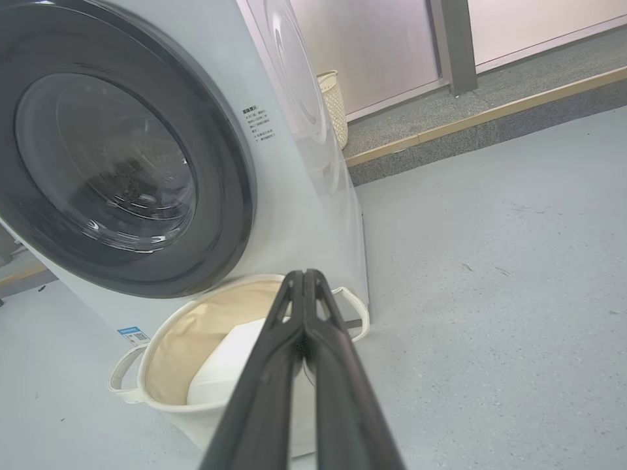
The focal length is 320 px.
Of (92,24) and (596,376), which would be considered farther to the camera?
(596,376)

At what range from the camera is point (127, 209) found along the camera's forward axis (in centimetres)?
58.5

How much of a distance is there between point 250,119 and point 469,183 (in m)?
0.764

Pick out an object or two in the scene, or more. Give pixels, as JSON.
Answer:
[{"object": "woven bin", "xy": [334, 104]}]

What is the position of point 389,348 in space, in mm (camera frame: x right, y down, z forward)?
(148, 221, 632)

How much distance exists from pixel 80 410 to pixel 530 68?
179.8 cm

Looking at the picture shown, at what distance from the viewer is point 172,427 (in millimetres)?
667

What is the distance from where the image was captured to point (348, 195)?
815mm

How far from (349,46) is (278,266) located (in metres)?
1.029

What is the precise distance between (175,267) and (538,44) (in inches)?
57.07

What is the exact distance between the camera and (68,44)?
37.1 cm

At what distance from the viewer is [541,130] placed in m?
1.044

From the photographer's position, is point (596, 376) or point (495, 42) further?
point (495, 42)

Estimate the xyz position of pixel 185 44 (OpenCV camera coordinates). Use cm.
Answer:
(-16.1, -23.9, 39.3)

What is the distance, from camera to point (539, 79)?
106.0 centimetres

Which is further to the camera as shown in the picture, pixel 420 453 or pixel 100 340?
pixel 100 340

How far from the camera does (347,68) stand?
1279 mm

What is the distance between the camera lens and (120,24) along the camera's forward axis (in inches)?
13.77
